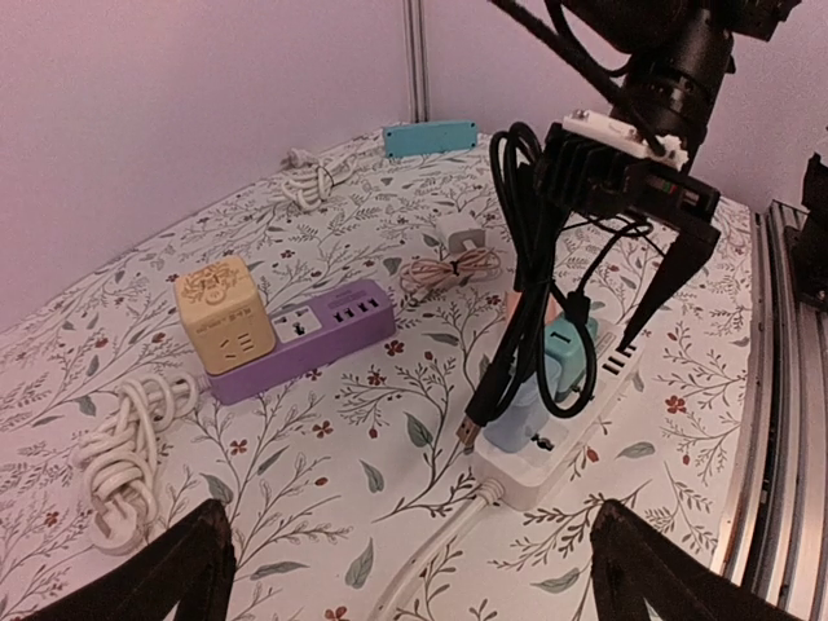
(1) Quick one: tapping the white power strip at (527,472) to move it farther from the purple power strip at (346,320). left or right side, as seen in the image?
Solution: left
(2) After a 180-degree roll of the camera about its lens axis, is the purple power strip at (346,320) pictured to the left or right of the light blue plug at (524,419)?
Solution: right
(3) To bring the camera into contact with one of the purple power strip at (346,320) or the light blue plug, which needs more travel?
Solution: the purple power strip
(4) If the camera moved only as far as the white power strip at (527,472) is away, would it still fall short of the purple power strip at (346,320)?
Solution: yes
